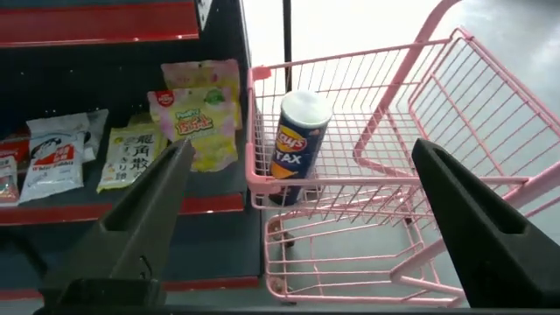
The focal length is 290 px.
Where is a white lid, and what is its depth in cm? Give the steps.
Position in the image: (306, 108)
Edge pixels: (283, 97), (328, 120)
Span in pixels = sqrt((328 - 283)**2 + (120 - 97)**2) = 51 px
Real span ~ 6.5 cm
Distance from the camera = focal length * real span / span in pixels = 290 * 6.5 / 51 = 37.0 cm
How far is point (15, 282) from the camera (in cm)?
92.6
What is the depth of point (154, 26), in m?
0.34
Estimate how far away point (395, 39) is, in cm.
219.5
